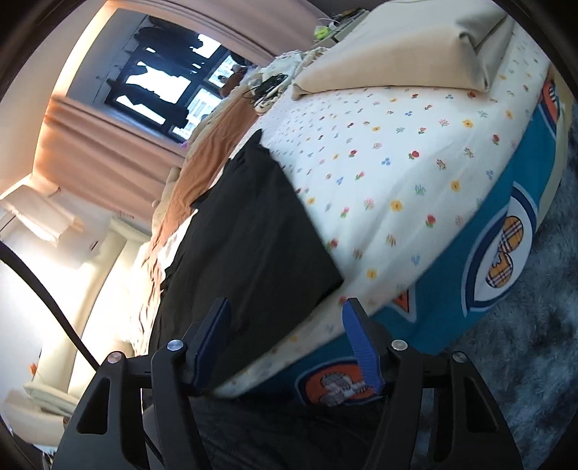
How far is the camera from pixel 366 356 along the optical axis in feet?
0.256

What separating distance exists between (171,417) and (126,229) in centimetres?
232.1

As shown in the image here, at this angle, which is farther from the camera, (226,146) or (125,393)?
(226,146)

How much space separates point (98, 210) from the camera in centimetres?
168.8

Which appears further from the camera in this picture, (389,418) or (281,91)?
(281,91)

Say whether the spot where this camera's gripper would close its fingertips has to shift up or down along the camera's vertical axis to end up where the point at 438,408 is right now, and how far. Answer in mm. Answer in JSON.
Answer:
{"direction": "down", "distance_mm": 26}

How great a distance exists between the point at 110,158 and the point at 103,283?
3.475ft

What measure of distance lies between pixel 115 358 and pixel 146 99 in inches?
93.68

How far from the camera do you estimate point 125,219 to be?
6.082 feet

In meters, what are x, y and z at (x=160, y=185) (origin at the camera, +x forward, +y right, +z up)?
(1.722, -1.101, 0.501)

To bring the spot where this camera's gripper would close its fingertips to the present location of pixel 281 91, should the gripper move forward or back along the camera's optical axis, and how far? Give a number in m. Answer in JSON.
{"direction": "forward", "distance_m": 0.560}

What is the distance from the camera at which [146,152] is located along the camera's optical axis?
1.501 metres

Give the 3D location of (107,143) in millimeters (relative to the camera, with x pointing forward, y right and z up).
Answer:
(1323, -1500, 829)

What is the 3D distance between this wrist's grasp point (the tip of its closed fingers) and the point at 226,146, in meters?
0.927

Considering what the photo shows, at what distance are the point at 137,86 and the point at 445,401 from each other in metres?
2.523

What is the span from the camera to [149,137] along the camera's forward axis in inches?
55.97

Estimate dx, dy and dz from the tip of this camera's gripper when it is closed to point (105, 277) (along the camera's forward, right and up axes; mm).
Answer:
(1226, -1434, -241)

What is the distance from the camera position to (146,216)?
1.872 metres

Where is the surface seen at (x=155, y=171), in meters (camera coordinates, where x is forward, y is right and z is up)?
(1.623, -1.112, 0.601)

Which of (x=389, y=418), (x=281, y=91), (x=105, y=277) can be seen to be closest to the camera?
(x=389, y=418)

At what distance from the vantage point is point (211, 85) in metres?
1.930

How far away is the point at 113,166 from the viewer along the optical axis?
1486mm

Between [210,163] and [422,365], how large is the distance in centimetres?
102.3

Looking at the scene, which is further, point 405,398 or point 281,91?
point 281,91

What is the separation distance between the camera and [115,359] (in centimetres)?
6.0

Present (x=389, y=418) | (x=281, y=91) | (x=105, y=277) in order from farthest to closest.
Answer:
(x=105, y=277)
(x=281, y=91)
(x=389, y=418)

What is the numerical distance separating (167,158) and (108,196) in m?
0.795
